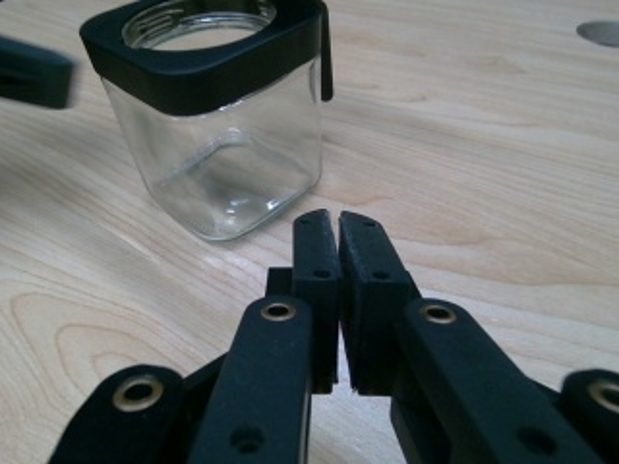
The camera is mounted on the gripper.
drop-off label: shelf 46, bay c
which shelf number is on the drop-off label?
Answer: shelf 46
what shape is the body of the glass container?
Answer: square with rounded corners
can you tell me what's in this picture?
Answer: a clear glass jar with a black rim stands on a pale wood-grain surface, with black gripper fingers in front of it and part of another dark object at the left edge.
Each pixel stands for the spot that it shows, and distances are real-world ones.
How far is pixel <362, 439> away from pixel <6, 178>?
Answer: 22.9 centimetres
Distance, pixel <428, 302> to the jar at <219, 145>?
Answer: 10.8 centimetres
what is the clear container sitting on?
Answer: a light wood-grain surface
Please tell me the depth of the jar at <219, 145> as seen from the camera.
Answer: 15.7 centimetres
